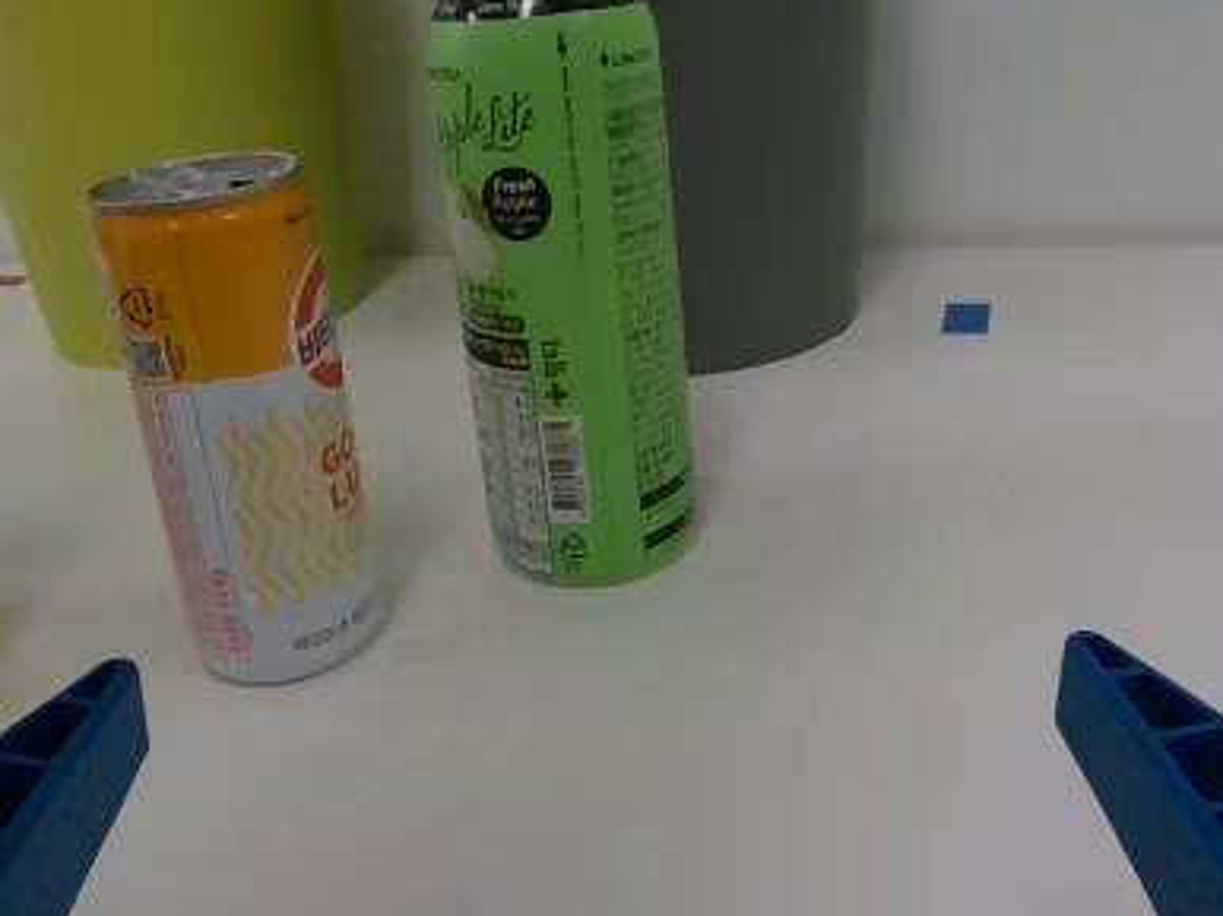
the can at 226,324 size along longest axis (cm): 14
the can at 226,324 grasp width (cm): 5
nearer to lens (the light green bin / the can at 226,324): can
